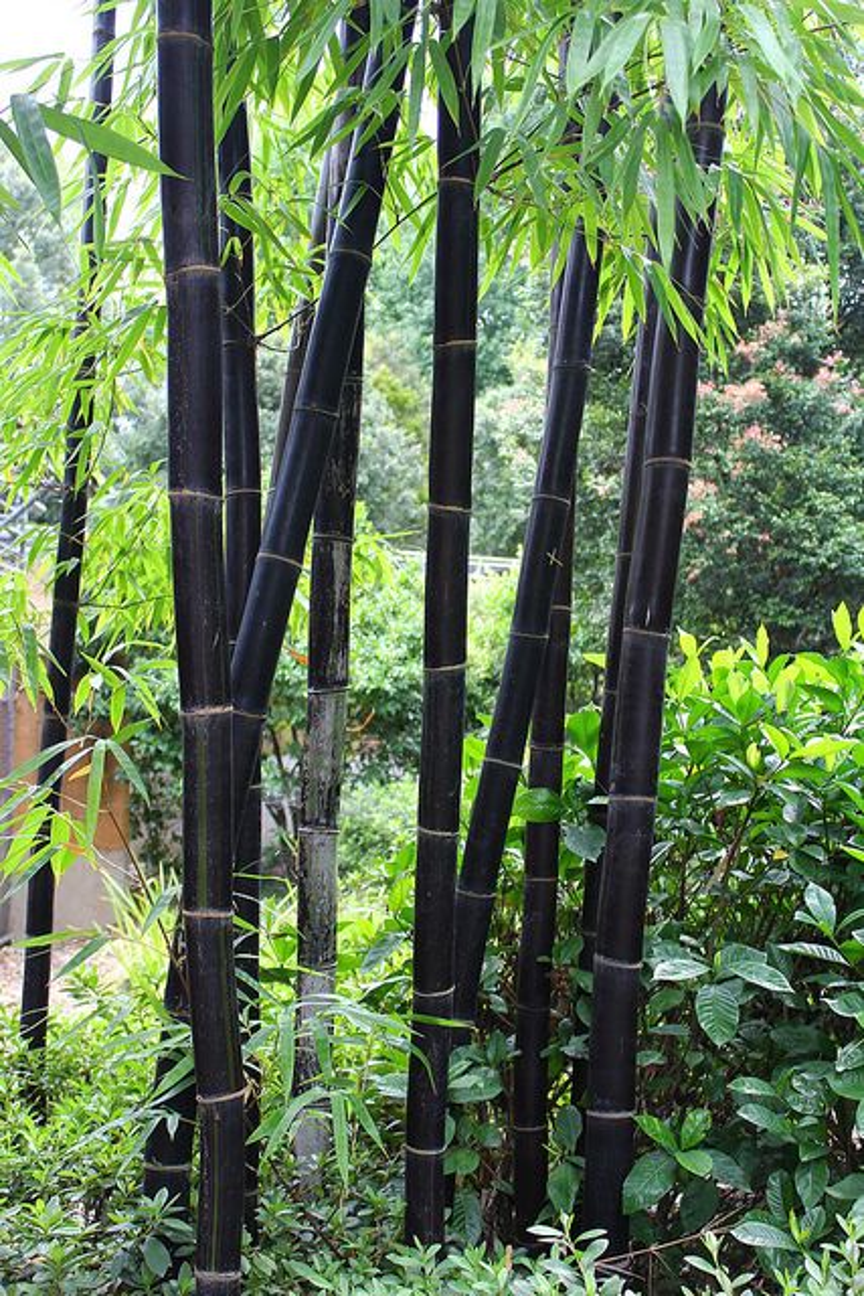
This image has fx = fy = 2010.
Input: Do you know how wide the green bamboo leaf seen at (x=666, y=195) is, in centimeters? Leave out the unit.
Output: 2.2
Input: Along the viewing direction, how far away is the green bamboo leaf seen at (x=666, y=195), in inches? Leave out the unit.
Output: 94.8
